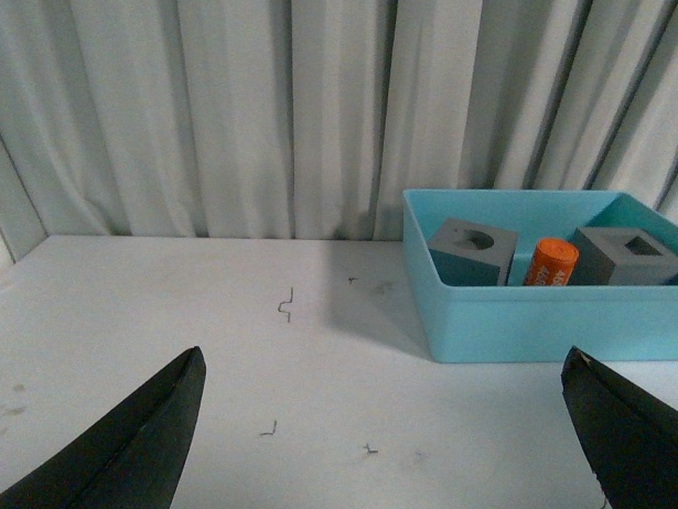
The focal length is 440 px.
Tell me if the surface at (345, 206) is farther away than the surface at (281, 303). Reply YES or NO. Answer: YES
The surface at (609, 57) — depth? Answer: 0.532 m
Distance of the surface at (318, 170) from the lens? Answer: 0.613 m
How far does the camera sit from the surface at (407, 73)? Answer: 0.535 m
Give the range difference of the surface at (108, 55) relative to the surface at (104, 429). Answer: 0.443 m
So how far is the surface at (108, 55) from the surface at (407, 73)? Answer: 0.356 m
Checking: how far is the surface at (318, 170) from the surface at (104, 429)? Answer: 0.561 m
